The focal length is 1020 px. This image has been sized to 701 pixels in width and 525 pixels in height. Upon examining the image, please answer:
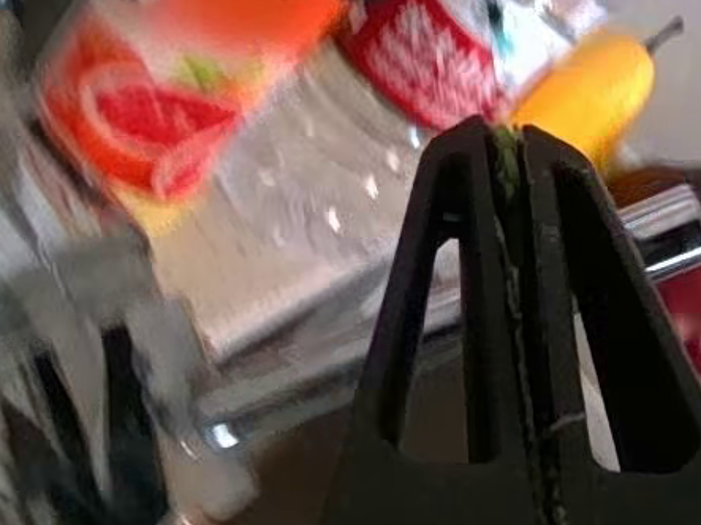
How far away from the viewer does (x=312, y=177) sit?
30.1 cm

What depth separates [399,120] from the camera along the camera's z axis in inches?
11.16

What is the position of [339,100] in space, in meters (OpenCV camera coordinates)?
(-0.002, -0.046, 0.284)

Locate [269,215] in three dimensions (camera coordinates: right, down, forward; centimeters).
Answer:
(-2.4, -1.5, 30.9)

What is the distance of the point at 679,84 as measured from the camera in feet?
1.51

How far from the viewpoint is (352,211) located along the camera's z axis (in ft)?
1.02

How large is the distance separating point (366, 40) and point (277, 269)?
0.08m

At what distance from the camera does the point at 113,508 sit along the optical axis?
130 millimetres

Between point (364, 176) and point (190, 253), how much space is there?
0.06m

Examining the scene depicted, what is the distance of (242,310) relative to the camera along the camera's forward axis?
289 mm

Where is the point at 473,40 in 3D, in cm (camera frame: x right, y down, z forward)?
(3.3, -5.9, 26.6)

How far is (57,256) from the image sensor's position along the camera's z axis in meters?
0.14

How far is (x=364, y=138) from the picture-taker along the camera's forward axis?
0.29 m

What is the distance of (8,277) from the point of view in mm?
134
